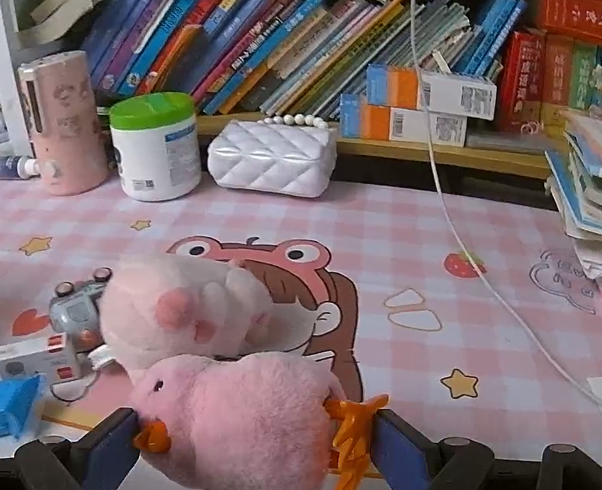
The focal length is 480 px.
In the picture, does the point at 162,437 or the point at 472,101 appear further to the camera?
the point at 472,101

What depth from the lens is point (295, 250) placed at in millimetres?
418

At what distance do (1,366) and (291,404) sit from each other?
23.5 cm

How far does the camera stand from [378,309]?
35.4 centimetres

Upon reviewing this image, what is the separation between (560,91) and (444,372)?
46.8 cm

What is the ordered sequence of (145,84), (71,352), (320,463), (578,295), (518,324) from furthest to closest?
(145,84) > (578,295) > (518,324) > (71,352) > (320,463)

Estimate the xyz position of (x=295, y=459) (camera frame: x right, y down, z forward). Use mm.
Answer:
(-1, 56, 119)

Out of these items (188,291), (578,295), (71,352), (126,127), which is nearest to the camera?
(188,291)

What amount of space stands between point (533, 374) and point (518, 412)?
38mm

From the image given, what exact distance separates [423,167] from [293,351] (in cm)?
32.2

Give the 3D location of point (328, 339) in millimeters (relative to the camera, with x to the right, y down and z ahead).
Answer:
(19, 64, 326)

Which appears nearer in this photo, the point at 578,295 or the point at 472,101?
the point at 578,295

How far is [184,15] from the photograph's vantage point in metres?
0.560

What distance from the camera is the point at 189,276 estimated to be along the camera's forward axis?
10.30 inches

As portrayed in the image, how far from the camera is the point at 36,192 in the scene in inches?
21.13

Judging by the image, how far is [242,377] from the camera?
0.423 feet

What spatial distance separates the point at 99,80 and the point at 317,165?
0.369 meters

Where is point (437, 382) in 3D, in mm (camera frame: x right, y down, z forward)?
(88, 85, 292)

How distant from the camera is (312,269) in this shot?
395 millimetres

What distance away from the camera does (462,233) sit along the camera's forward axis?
0.449 meters

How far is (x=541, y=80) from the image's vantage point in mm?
552

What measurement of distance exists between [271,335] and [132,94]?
1.488 ft

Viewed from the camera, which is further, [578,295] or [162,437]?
[578,295]
